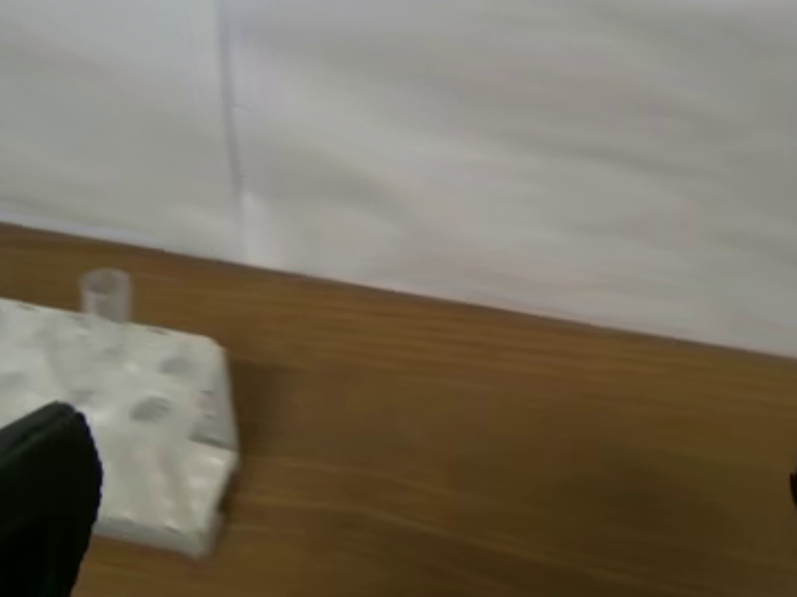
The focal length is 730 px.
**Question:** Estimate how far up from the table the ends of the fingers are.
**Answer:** 26.2 cm

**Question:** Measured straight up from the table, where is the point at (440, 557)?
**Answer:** 0.0 cm

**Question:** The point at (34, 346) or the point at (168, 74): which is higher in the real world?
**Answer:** the point at (168, 74)

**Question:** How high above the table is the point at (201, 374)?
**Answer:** 9.2 cm

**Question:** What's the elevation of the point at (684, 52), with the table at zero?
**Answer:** 19.9 cm

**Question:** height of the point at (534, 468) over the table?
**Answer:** 0.0 cm

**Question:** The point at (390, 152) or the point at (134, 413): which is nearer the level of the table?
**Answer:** the point at (134, 413)

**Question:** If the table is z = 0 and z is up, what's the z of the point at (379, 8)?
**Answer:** 19.6 cm

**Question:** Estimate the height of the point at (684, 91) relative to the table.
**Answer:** 17.8 cm

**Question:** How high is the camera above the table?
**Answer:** 34.8 cm

